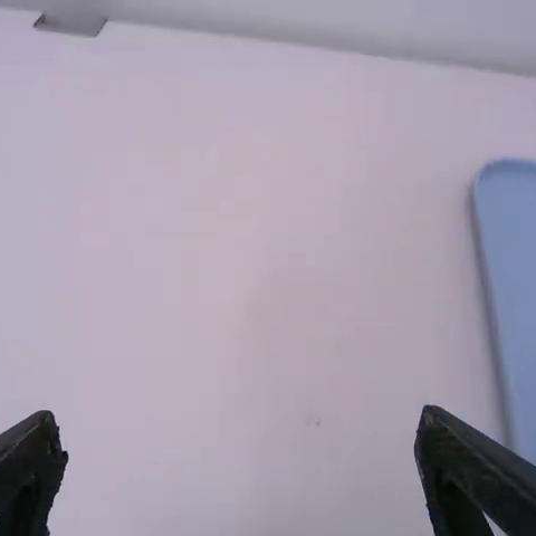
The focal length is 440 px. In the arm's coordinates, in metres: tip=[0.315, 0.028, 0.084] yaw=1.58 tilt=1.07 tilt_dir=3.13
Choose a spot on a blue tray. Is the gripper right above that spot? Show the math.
Blue tray: pixel (533, 207)
Where the gripper would land: (229, 508)
Error right in the image ≈ 0.209 m
Error up in the image ≈ 0.184 m
Image right, in the arm's axes = (cos(yaw), sin(yaw)) = (cos(1.58), sin(1.58)) = (-0.009, 1.000)
Image up, in the arm's axes = (-sin(yaw), cos(yaw)) = (-1.000, -0.009)
Move = error right × image right + error up × image up = 0.209 × (-0.009, 1.000) + 0.184 × (-1.000, -0.009) = (-0.186, 0.207) m
Target = tip + move = (0.315, 0.028) + (-0.186, 0.207) = (0.129, 0.235) m
Distance to move = √((-0.186)² + 0.207²) = 0.278 m
Lined up (within 0.02 m)? 0.278 ≥ 0.02, so no
